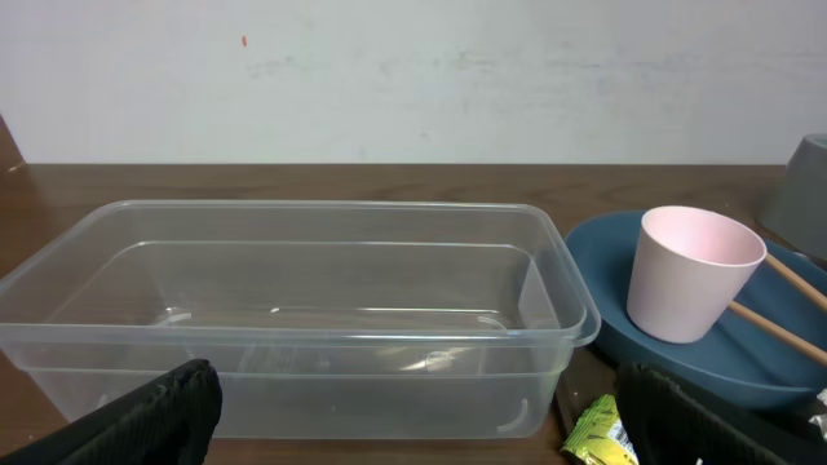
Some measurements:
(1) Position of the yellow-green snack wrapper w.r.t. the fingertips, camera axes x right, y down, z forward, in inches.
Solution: 3.9, 3.1, 5.1
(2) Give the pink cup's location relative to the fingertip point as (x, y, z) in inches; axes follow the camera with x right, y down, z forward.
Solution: 7.0, 0.4, 7.4
